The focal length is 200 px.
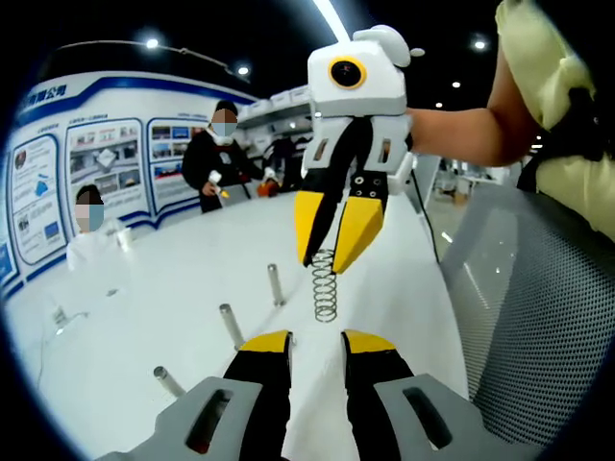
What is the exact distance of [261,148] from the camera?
2445 millimetres

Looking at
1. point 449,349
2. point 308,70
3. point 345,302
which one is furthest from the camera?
point 345,302

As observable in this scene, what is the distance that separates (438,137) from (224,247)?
0.52 meters

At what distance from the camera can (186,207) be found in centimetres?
215.6

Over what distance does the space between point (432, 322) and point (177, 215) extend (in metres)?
2.56

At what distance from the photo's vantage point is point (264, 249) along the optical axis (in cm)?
46.6

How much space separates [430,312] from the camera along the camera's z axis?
20.4 centimetres

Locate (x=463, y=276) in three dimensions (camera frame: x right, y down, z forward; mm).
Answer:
(234, 62, 247)

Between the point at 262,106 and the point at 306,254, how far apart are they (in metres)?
2.87

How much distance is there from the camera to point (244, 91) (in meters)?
2.73

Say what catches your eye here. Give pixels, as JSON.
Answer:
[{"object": "mesh chair", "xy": [538, 307]}, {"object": "spring", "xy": [326, 286]}]

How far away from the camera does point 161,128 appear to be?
1610 mm

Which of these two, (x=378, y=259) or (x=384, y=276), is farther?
(x=378, y=259)

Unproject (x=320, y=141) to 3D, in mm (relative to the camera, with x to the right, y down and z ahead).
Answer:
(7, -76, 151)

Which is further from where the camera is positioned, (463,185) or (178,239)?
(463,185)

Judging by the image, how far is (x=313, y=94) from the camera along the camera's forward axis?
0.14 metres

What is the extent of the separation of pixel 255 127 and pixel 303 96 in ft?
3.62

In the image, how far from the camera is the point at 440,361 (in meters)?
0.14
